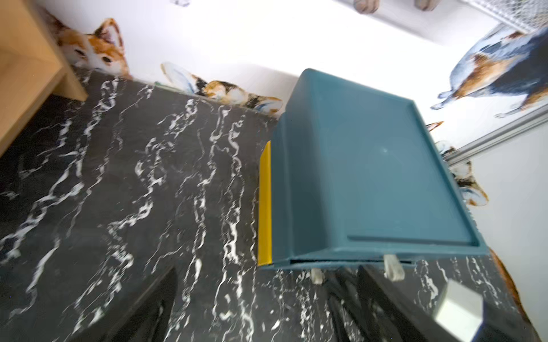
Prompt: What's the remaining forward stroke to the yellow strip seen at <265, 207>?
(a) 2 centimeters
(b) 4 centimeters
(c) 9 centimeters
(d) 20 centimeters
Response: (d)

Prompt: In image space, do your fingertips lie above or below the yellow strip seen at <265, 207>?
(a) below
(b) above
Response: (a)

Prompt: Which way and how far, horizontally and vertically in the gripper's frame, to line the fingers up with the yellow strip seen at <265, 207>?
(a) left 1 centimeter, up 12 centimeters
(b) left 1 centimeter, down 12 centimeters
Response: (b)

